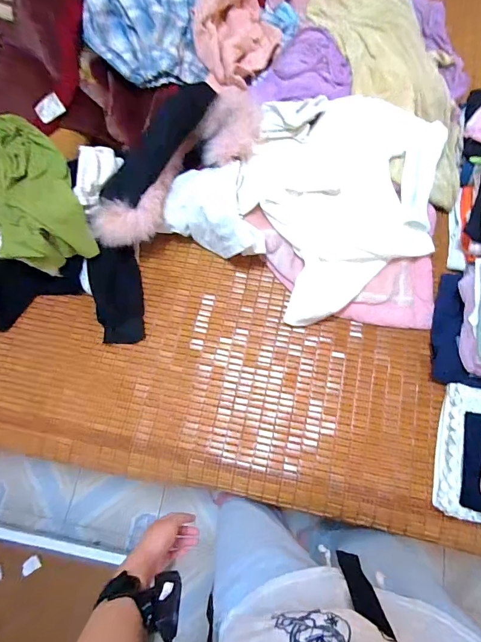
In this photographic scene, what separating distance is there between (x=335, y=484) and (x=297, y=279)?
442 mm

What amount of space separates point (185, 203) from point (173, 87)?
1.212 ft

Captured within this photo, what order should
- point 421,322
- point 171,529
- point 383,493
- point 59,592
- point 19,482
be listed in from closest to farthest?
point 171,529, point 383,493, point 421,322, point 59,592, point 19,482

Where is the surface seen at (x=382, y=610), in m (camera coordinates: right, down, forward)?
(0.157, 0.317, 0.401)

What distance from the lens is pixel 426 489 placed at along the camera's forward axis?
71.7 centimetres

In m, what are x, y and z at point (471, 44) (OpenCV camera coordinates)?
(0.734, -0.881, 1.072)

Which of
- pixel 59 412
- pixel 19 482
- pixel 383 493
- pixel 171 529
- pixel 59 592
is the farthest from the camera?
pixel 19 482

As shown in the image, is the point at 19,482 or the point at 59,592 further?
the point at 19,482

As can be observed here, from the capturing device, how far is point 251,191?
836 mm

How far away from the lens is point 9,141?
0.87 m

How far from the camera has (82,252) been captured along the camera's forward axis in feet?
2.88

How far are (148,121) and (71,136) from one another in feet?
0.67

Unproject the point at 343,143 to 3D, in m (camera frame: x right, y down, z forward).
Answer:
(0.254, -0.436, 0.861)

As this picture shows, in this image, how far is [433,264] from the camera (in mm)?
851

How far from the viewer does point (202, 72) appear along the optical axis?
94.2 centimetres

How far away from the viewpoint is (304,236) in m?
0.82

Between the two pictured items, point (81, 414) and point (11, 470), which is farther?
point (11, 470)

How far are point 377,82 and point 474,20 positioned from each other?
2.014ft

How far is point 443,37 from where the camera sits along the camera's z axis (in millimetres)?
1005

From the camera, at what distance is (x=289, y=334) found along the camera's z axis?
2.779 ft

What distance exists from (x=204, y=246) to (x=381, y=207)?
0.43m

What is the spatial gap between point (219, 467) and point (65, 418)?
36.9 centimetres

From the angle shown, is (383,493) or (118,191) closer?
(383,493)
